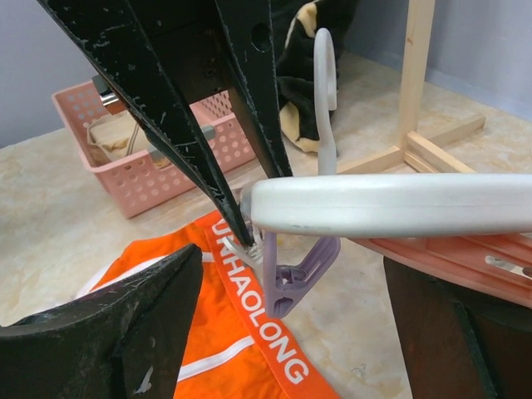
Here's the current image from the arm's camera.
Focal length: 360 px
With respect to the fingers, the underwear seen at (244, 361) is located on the left.
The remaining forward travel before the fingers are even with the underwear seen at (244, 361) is 7 millimetres.
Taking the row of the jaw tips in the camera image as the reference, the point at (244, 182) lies above it.
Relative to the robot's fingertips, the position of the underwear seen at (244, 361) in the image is lower.
